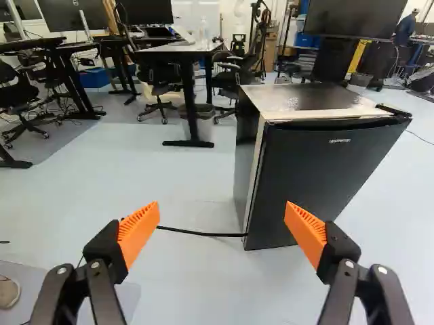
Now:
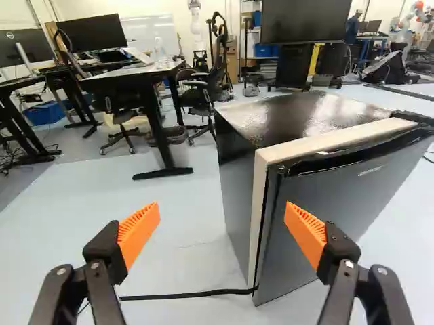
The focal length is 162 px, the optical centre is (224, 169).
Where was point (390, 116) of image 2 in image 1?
[375, 106]
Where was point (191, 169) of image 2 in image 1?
[212, 144]
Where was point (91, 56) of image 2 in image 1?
[140, 30]
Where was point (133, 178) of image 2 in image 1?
[163, 143]
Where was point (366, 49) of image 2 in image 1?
[419, 54]
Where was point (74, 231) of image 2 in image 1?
[113, 174]
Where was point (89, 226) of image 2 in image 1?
[125, 173]
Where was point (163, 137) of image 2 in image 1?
[193, 111]
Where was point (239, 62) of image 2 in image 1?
[278, 50]
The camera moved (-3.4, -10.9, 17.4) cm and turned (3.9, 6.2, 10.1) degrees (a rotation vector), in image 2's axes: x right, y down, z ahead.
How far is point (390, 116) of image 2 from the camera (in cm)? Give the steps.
Same point in image 1: (375, 106)
Lens distortion: too large to triangulate
Depth ≈ 41.9 cm
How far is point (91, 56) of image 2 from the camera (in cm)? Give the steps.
Same point in image 1: (140, 30)
Lens distortion: small
Corrected for the turn = (140, 30) rotated by (-3.9, -6.2, -10.1) degrees = (98, 57)
Disparity in x = 98 − 91 = 7 px, too small to triangulate
Depth ≈ 160.4 cm
